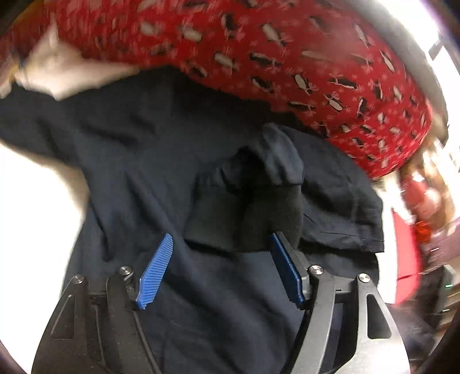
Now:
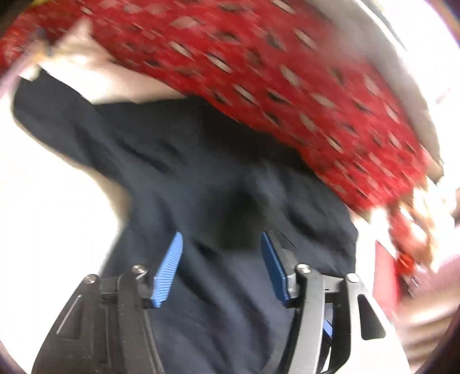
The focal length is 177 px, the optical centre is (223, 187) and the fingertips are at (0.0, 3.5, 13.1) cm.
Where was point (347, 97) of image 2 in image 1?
[341, 50]
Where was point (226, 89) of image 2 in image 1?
[202, 60]
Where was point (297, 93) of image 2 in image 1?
[282, 51]
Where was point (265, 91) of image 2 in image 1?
[247, 55]
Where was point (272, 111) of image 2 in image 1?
[258, 76]
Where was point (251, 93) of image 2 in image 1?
[230, 59]
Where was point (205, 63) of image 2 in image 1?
[176, 37]
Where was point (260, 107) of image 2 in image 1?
[243, 72]
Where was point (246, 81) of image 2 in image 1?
[224, 48]
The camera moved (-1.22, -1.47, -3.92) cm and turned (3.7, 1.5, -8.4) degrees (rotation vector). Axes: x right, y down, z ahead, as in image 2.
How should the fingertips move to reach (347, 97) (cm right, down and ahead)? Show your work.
In image 1: (341, 50)
Lens distortion: too large to triangulate
Depth ≈ 19.7 cm
Right of the camera ≈ 19.2 cm
Down from the camera ≈ -13.8 cm
From the fingertips = (right, down, depth) - fingertips = (19.2, -13.8, 19.7) - (0.0, 3.5, 13.1) = (19.2, -17.3, 6.6) cm
Between the fingers? no
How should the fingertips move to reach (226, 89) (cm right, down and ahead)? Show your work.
In image 1: (202, 60)
Lens distortion: too large to triangulate
Depth ≈ 28.1 cm
Right of the camera ≈ 0.6 cm
Down from the camera ≈ -17.3 cm
From the fingertips = (right, down, depth) - fingertips = (0.6, -17.3, 28.1) - (0.0, 3.5, 13.1) = (0.6, -20.8, 15.0) cm
Between the fingers? no
